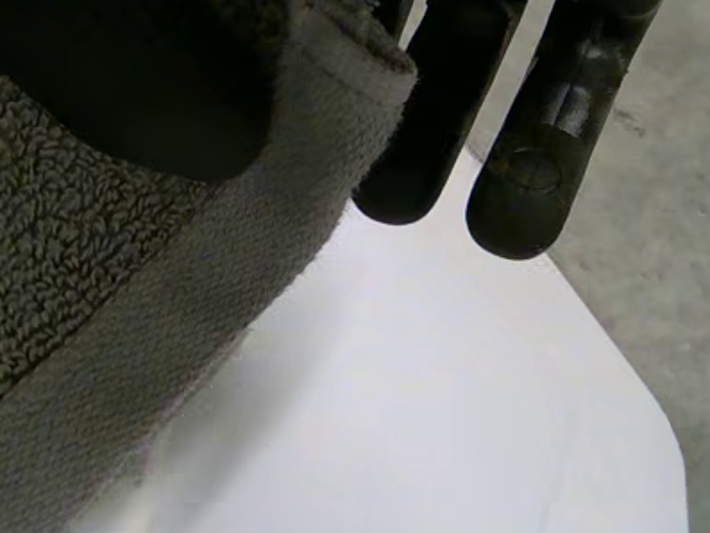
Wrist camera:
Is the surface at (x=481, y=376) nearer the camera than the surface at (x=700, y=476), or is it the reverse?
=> surface at (x=481, y=376)
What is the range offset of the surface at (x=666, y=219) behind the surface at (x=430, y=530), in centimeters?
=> 28.5
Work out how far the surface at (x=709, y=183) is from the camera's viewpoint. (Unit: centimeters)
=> 53.4
